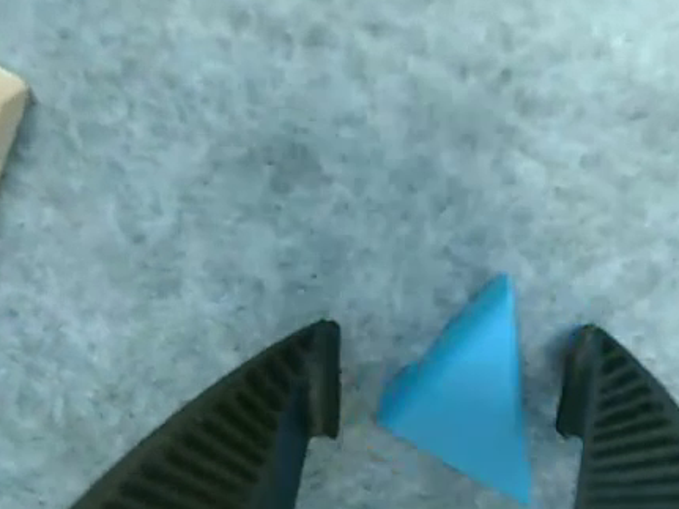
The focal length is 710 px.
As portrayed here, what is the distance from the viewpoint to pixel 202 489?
89 mm

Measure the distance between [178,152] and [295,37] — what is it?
0.026m

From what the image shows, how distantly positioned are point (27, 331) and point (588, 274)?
0.096 metres

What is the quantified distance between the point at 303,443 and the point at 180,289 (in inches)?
1.30

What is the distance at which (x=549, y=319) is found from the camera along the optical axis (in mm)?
116

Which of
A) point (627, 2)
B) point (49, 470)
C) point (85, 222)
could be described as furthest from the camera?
point (49, 470)

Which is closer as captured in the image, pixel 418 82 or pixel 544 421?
pixel 418 82

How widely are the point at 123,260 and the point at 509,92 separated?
0.222 feet

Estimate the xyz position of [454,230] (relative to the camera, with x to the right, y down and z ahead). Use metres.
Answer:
(0.018, -0.004, 0.110)

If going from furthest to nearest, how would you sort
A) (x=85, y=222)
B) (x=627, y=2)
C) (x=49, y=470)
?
(x=49, y=470), (x=85, y=222), (x=627, y=2)

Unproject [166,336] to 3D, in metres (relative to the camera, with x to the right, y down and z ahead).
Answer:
(-0.030, 0.014, 0.127)

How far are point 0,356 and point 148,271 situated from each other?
0.036 metres

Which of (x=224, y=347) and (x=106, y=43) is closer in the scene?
(x=106, y=43)

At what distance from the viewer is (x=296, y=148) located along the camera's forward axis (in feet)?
0.348

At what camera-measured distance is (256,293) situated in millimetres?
120

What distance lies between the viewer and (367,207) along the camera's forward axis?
110mm

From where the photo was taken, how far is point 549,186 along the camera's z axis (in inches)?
4.10

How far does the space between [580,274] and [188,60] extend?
0.223ft

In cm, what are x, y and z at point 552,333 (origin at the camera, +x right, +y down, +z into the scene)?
(3.5, 1.3, 11.7)

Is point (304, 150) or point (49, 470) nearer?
point (304, 150)

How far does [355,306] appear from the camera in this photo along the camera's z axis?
119 millimetres

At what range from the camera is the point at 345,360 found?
0.125 metres

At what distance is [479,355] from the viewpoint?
10.9cm
